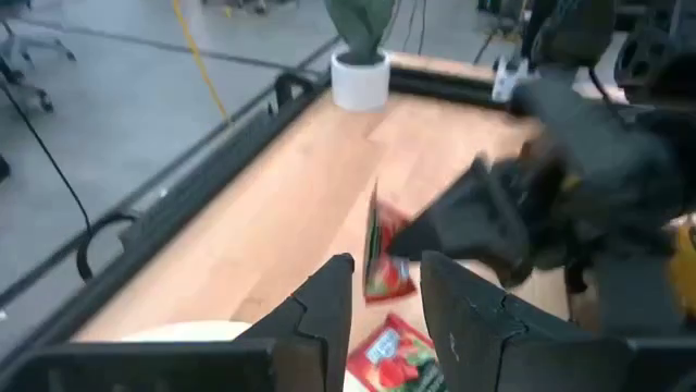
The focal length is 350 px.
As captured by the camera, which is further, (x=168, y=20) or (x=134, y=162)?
(x=168, y=20)

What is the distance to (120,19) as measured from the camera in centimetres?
374.8

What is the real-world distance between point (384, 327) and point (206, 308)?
0.528 feet

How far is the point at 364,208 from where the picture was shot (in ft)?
1.349

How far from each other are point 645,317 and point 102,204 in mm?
2010

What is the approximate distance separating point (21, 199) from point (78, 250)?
78.2 cm

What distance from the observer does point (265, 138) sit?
49.6 centimetres

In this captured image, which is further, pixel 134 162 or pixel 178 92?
pixel 178 92

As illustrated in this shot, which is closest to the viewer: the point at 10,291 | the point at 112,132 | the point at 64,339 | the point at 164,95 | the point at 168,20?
the point at 64,339

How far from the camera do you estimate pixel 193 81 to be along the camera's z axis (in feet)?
8.735

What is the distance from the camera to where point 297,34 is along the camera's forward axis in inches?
135.12

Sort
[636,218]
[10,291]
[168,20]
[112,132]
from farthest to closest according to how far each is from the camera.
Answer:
[168,20], [112,132], [10,291], [636,218]

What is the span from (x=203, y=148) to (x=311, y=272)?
190.1 cm

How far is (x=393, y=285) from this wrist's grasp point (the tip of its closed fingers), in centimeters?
10.4

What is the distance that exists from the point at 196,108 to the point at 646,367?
103.54 inches

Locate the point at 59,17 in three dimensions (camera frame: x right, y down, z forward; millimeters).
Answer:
(-3121, -1942, 3730)

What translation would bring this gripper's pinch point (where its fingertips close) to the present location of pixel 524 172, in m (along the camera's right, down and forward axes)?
(0.075, -0.032, 0.061)

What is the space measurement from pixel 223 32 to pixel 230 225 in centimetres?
368.3

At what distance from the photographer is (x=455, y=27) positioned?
3375mm

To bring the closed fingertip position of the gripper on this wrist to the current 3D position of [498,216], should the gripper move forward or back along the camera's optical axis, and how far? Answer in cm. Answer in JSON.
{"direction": "forward", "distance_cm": 7.3}

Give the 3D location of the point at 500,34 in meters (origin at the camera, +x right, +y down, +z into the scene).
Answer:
(1.390, -1.531, 3.237)

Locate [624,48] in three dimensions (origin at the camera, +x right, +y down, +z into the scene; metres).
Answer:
(0.176, -0.097, 0.224)

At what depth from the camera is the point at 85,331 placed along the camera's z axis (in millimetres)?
300

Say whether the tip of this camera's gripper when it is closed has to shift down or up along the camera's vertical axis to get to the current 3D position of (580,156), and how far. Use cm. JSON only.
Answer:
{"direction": "up", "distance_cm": 3.5}

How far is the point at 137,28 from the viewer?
352.0cm

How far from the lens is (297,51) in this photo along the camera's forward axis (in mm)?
3109
